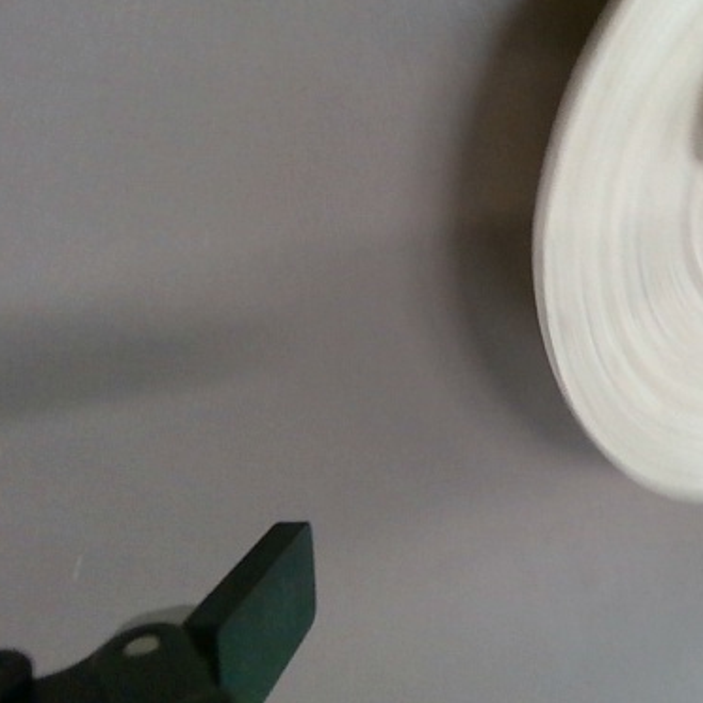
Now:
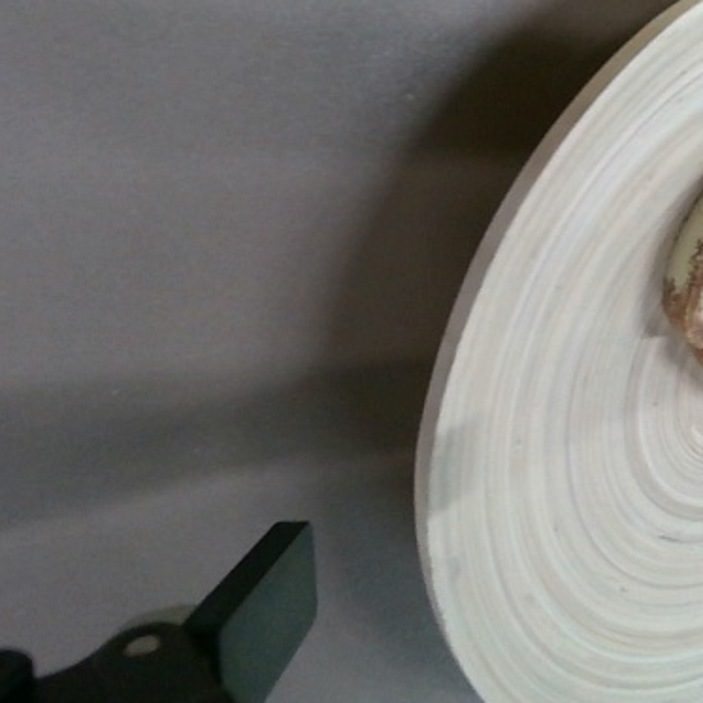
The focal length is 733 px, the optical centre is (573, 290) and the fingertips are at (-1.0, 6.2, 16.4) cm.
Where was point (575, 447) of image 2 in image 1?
[645, 250]
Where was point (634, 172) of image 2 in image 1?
[681, 27]
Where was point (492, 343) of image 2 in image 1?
[582, 161]
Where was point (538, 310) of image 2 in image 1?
[613, 137]
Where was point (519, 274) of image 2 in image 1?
[596, 111]
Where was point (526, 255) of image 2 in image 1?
[601, 94]
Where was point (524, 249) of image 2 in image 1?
[600, 89]
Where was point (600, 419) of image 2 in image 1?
[663, 231]
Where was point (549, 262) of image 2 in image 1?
[618, 102]
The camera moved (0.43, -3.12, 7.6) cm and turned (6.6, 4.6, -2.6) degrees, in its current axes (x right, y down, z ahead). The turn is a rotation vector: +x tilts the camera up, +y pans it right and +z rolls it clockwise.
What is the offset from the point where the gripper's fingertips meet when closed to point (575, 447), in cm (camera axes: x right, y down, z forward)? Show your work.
Match in image 1: (645, 250)
Lens distortion: small
Without the rotation = (645, 250) rotated by (-6.6, -4.6, 2.6) degrees = (586, 336)
Shift in y = 336 - 447 = -111 px
Pixels from centre = 336 - 290 = 46 px
Depth = (focal length * move down - pixels from centre * move ahead) / shift = (733 * (-3.12) - 46 * 7.6) / (-111) = (-2286.96 - 349.6) / (-111) = -2636.56 / (-111) = 23.8 cm
Right of the camera = (x - centre x) * depth / focal length = (575 - 573) * 23.8 / 733 = 0.1 cm
Down from the camera = (y - centre y) * depth / focal length = (447 - 290) * 23.8 / 733 = 5.1 cm
Offset = (right, down, depth) - fingertips = (0.1, 5.1, 23.8) - (-1.0, 6.2, 16.4) = (1.1, -1.1, 7.4) cm
Would closing now pinch that exact spot? no
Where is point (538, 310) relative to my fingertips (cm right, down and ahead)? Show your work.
Match in image 1: (613, 137)
Lens distortion: small
Without the rotation = (613, 137) rotated by (-6.6, -4.6, 2.6) degrees = (559, 224)
Shift in y = 224 - 310 = -86 px
Pixels from centre = 224 - 290 = -66 px
Depth = (focal length * move down - pixels from centre * move ahead) / shift = (733 * (-3.12) - (-66) * 7.6) / (-86) = (-2286.96 - (-501.6)) / (-86) = -1785.36 / (-86) = 20.8 cm
Right of the camera = (x - centre x) * depth / focal length = (538 - 573) * 20.8 / 733 = -1.0 cm
Down from the camera = (y - centre y) * depth / focal length = (310 - 290) * 20.8 / 733 = 0.6 cm
Offset = (right, down, depth) - fingertips = (-1.0, 0.6, 20.8) - (-1.0, 6.2, 16.4) = (0.0, -5.6, 4.4) cm
Would closing now pinch that exact spot? no
